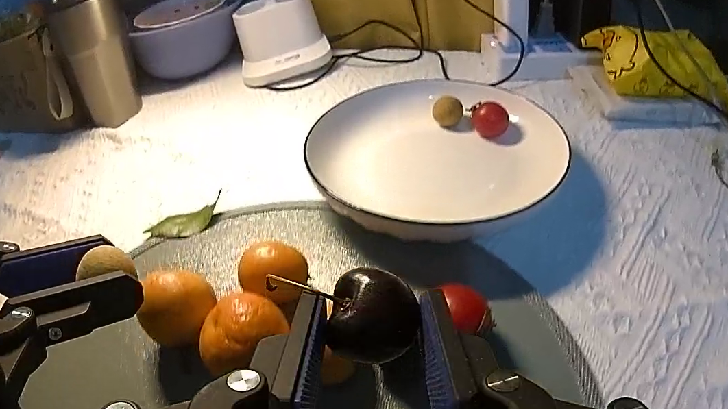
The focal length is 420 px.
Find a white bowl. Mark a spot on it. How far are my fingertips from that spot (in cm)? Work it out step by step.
Where the fingertips would meet: at (374, 307), depth ≈ 12.9 cm
White bowl: at (385, 167), depth ≈ 29.6 cm
Ahead = object depth − fingertip depth = 29.6 − 12.9 = 16.7 cm
Right of the fingertips ≈ 0.9 cm
Down from the fingertips ≈ -5.3 cm
Total distance = √(ahead² + right² + down²) = √(16.7² + 0.9² + (-5.3)²) = 17.5 cm
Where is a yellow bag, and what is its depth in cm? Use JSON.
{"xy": [686, 59], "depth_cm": 28.6}
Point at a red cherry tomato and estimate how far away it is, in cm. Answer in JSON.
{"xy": [488, 118], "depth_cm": 30.0}
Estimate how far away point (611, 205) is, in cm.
25.0
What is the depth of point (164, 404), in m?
0.17
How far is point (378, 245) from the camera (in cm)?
24.6
